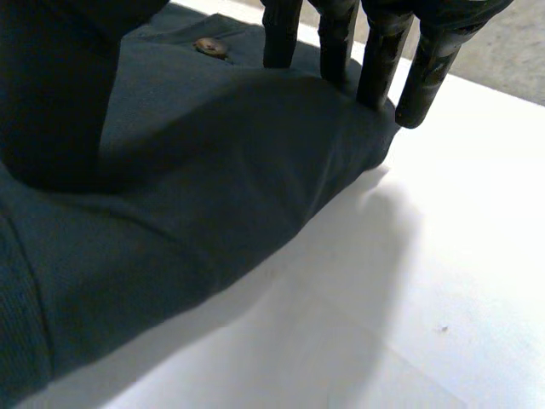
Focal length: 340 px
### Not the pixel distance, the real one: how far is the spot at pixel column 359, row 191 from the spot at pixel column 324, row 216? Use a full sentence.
The distance of the spot at pixel column 359, row 191 from the spot at pixel column 324, row 216 is about 4.9 cm.

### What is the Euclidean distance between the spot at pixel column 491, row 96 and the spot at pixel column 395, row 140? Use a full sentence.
Between the spot at pixel column 491, row 96 and the spot at pixel column 395, row 140, the distance is 21.9 cm.

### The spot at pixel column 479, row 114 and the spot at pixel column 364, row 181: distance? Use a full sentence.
The actual distance between the spot at pixel column 479, row 114 and the spot at pixel column 364, row 181 is close to 23.5 cm.

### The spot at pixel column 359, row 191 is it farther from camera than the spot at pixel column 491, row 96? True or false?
False.

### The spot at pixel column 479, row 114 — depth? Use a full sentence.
The distance between the lens and the spot at pixel column 479, row 114 is 43.1 cm.

